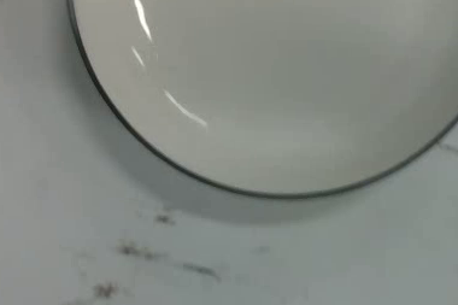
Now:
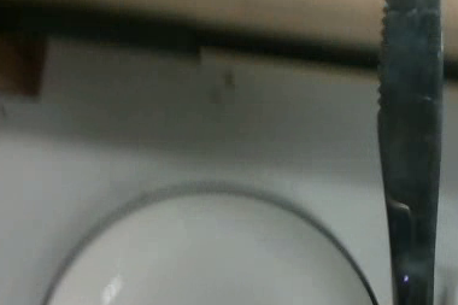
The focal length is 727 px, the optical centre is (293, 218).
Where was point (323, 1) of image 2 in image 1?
out of view
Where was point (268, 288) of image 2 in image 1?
out of view
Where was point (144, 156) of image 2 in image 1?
out of view
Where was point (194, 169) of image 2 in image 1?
out of view
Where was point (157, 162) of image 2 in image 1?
out of view
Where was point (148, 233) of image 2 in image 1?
out of view
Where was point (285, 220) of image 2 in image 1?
out of view
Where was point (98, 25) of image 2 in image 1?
out of view
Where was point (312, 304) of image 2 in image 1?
out of view
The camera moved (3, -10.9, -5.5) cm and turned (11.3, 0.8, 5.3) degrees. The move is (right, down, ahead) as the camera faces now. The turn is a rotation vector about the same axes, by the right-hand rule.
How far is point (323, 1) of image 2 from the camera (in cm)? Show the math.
Same point in image 1: out of view, so can't triangulate
Depth ≈ 29.5 cm
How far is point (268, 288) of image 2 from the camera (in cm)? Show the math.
Same point in image 1: out of view, so can't triangulate
Depth ≈ 38.1 cm
